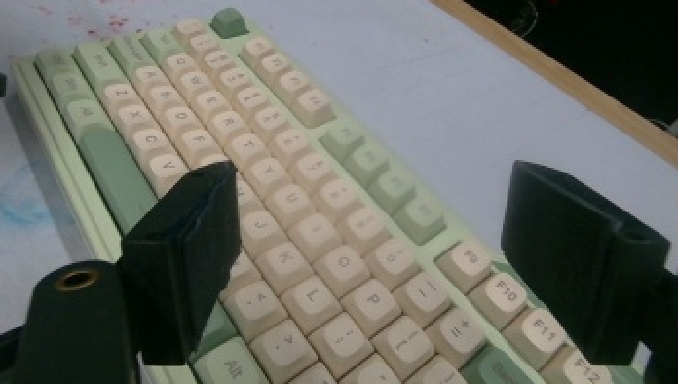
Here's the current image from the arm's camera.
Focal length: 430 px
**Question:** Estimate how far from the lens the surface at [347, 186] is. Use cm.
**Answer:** roughly 19.4 cm

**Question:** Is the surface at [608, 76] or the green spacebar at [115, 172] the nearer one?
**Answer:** the green spacebar at [115, 172]

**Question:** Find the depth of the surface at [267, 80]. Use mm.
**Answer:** roughly 241 mm

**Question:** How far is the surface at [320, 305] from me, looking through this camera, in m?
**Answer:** roughly 0.158 m

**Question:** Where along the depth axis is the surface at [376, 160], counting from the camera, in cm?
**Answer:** roughly 20.5 cm

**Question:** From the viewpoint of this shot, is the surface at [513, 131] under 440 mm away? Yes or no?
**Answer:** yes

